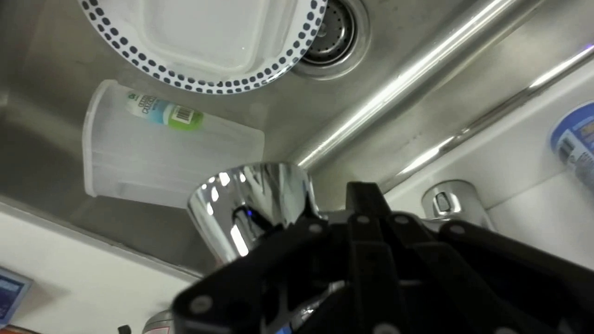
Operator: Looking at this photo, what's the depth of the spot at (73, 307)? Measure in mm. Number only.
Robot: 572
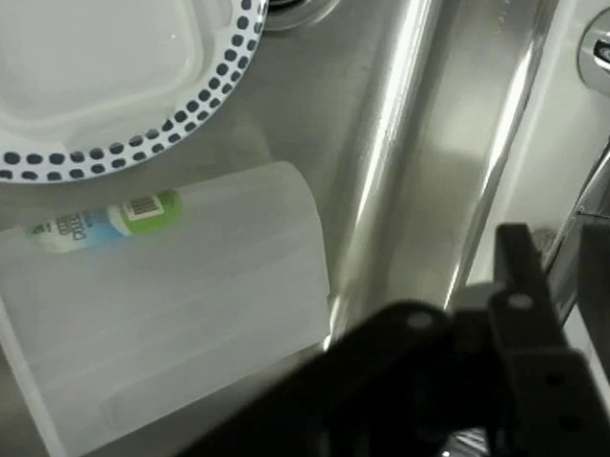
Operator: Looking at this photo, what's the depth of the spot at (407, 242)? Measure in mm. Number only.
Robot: 574
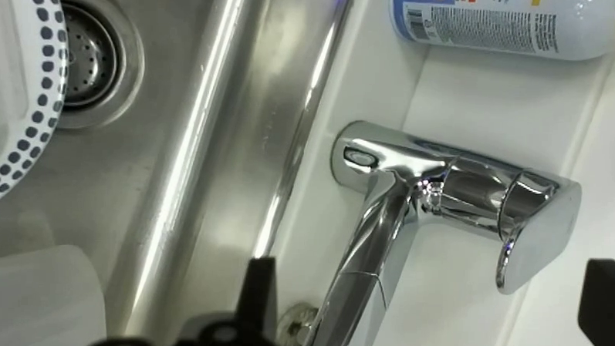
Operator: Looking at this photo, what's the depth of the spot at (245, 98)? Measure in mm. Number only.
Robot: 501
